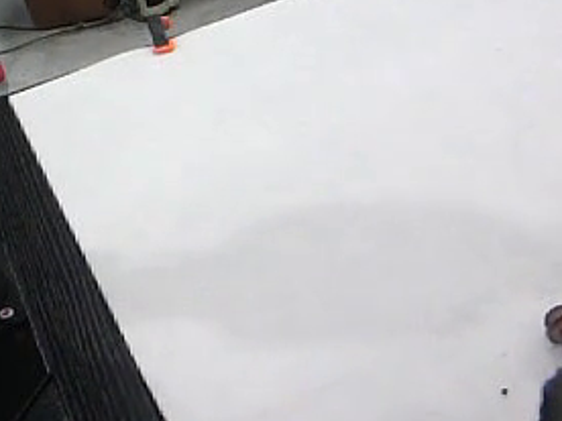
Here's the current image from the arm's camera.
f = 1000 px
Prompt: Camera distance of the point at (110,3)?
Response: 274.1 centimetres

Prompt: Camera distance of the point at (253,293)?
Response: 57.1 centimetres

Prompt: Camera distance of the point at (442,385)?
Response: 49.7 centimetres

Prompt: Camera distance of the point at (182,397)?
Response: 51.3 centimetres

